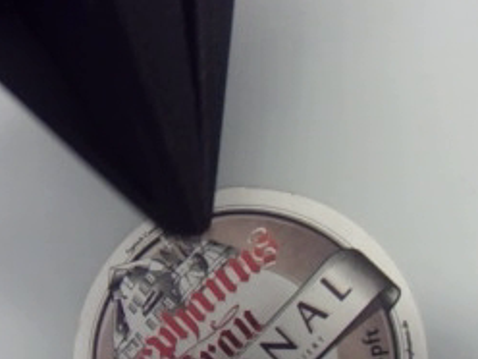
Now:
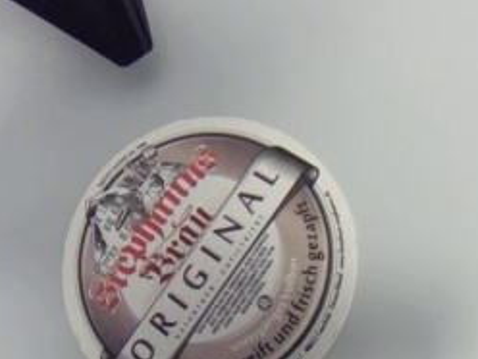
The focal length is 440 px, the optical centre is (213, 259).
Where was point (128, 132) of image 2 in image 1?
hidden
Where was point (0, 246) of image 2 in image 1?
[7, 257]
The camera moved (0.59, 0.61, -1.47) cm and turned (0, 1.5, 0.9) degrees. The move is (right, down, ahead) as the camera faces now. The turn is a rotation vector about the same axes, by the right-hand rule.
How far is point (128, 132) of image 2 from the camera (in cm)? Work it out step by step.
In image 1: hidden, so can't triangulate
Depth ≈ 16.1 cm
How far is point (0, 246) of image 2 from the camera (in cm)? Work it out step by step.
In image 1: (7, 257)
Lens distortion: too large to triangulate
Depth ≈ 16.8 cm
